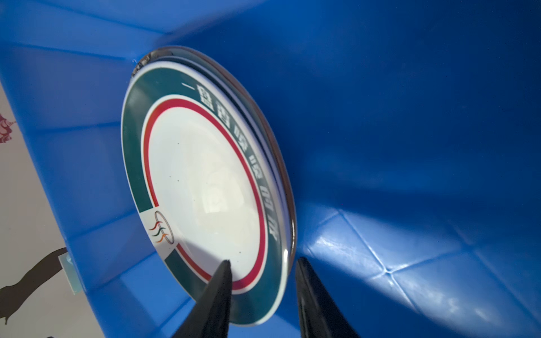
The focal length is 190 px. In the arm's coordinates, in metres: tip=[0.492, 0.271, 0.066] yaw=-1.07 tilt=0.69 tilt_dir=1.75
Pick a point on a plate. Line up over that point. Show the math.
Plate: pixel (207, 174)
Spot straight below the gripper: (273, 257)
Offset right in the image ≈ -0.063 m
Offset up in the image ≈ 0.029 m
Image right, in the arm's axes = (cos(yaw), sin(yaw)) = (cos(-1.07), sin(-1.07)) = (0.480, -0.877)
Image up, in the arm's axes = (-sin(yaw), cos(yaw)) = (0.877, 0.480)
Move = offset right × image right + offset up × image up = -0.063 × (0.480, -0.877) + 0.029 × (0.877, 0.480) = (-0.005, 0.069) m
Target = tip + move = (0.492, 0.271) + (-0.005, 0.069) = (0.487, 0.340) m
Distance to move = √((-0.005)² + 0.069²) = 0.069 m
Lined up already (within 0.02 m)? 0.069 ≥ 0.02, so no
